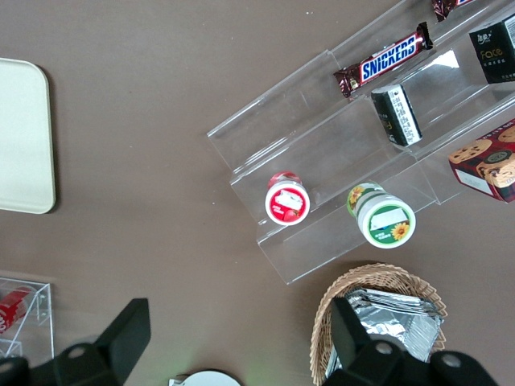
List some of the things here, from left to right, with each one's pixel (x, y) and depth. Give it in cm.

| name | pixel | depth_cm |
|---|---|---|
| white plastic tray | [26, 174] | 56.1 |
| clear acrylic stepped rack | [31, 337] | 65.6 |
| white round object | [287, 202] | 38.0 |
| clear acrylic stepped rack | [303, 125] | 52.2 |
| dark red candy bar | [352, 77] | 46.2 |
| wicker basket | [379, 276] | 54.2 |
| white round object | [385, 221] | 31.5 |
| small black box | [393, 108] | 37.8 |
| red cookie box | [486, 165] | 31.5 |
| small black box | [493, 44] | 36.4 |

